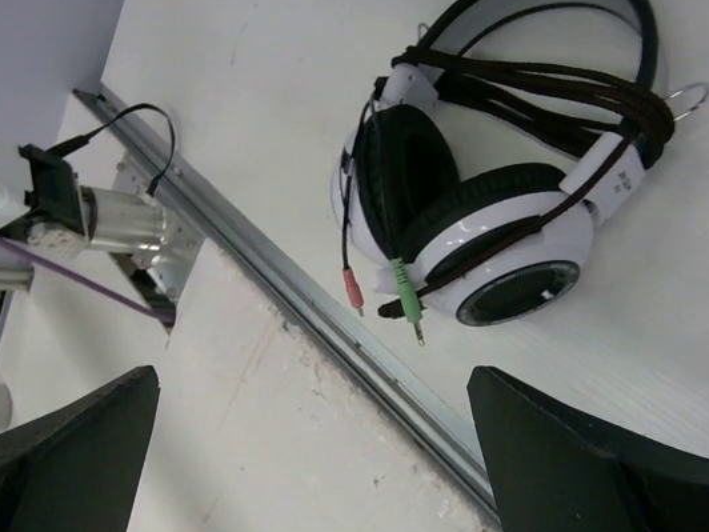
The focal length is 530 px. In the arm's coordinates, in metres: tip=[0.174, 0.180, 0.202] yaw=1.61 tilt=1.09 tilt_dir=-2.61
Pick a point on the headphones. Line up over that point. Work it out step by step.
Headphones: at (491, 246)
Going straight down, the gripper lands at: (558, 349)
Error right in the picture: about -0.003 m
Error up in the picture: about 0.052 m
Picture right, in the arm's axes = (cos(yaw), sin(yaw)) = (cos(1.61), sin(1.61)) = (-0.039, 0.999)
Picture up, in the arm's axes = (-sin(yaw), cos(yaw)) = (-0.999, -0.039)
Move = error right * picture right + error up * picture up = -0.003 * (-0.039, 0.999) + 0.052 * (-0.999, -0.039) = (-0.052, -0.005) m
Target = tip + move = (0.174, 0.180) + (-0.052, -0.005) = (0.122, 0.175) m
Distance to move = sqrt((-0.052)^2 + (-0.005)^2) = 0.052 m
Lined up before moving (within 0.02 m)? 0.052 >= 0.02, so no
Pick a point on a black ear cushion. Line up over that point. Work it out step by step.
Black ear cushion: at (508, 182)
Going straight down, the gripper lands at: (558, 349)
Error right in the picture: about 0.004 m
Error up in the picture: about 0.084 m
Picture right, in the arm's axes = (cos(yaw), sin(yaw)) = (cos(1.61), sin(1.61)) = (-0.039, 0.999)
Picture up, in the arm's axes = (-sin(yaw), cos(yaw)) = (-0.999, -0.039)
Move = error right * picture right + error up * picture up = 0.004 * (-0.039, 0.999) + 0.084 * (-0.999, -0.039) = (-0.084, 0.001) m
Target = tip + move = (0.174, 0.180) + (-0.084, 0.001) = (0.090, 0.181) m
Distance to move = sqrt((-0.084)^2 + 0.001^2) = 0.084 m
Lined up before moving (within 0.02 m)? 0.084 >= 0.02, so no
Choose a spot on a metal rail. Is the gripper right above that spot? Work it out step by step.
Metal rail: at (393, 386)
Going straight down, the gripper lands at: (558, 349)
Error right in the picture: about -0.116 m
Error up in the picture: about -0.029 m
Picture right, in the arm's axes = (cos(yaw), sin(yaw)) = (cos(1.61), sin(1.61)) = (-0.039, 0.999)
Picture up, in the arm's axes = (-sin(yaw), cos(yaw)) = (-0.999, -0.039)
Move = error right * picture right + error up * picture up = -0.116 * (-0.039, 0.999) + (-0.029) * (-0.999, -0.039) = (0.033, -0.115) m
Target = tip + move = (0.174, 0.180) + (0.033, -0.115) = (0.207, 0.065) m
Distance to move = sqrt(0.033^2 + (-0.115)^2) = 0.120 m
Lined up (within 0.02 m)? 0.120 >= 0.02, so no
